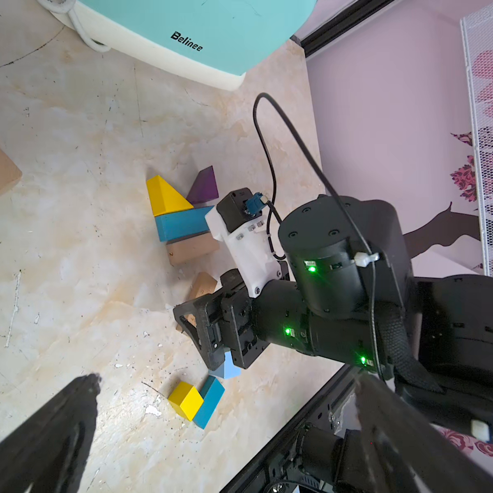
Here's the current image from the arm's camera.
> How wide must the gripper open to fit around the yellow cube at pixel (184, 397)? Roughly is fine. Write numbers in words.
Three centimetres
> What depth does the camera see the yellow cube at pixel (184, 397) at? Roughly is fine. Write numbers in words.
Thirty-one centimetres
